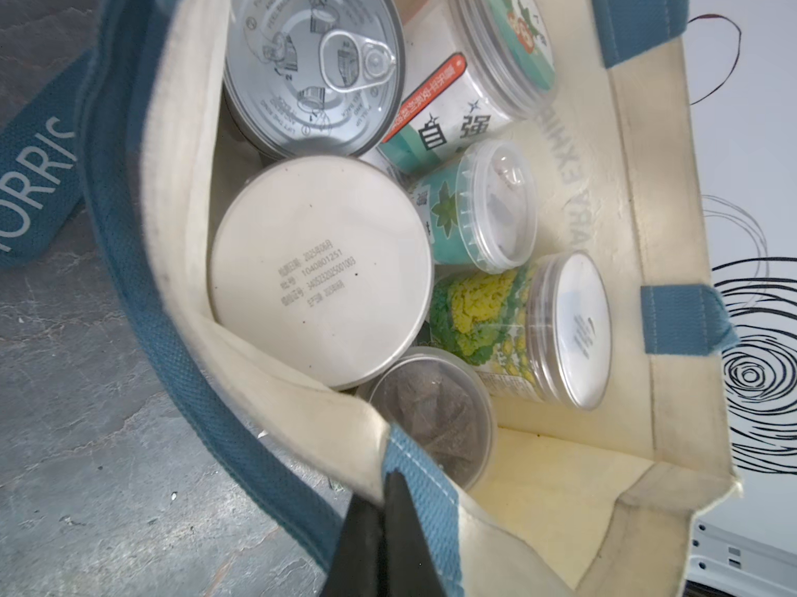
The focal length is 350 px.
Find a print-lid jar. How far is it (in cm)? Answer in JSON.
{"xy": [505, 41], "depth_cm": 15.4}
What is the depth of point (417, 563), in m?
0.06
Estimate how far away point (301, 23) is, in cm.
13.3
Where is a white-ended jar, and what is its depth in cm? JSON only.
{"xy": [320, 270], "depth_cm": 12.8}
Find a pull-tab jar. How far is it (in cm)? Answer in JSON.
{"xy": [313, 64], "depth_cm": 13.8}
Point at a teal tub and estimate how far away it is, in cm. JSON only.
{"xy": [482, 205], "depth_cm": 18.1}
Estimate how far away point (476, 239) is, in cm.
18.2
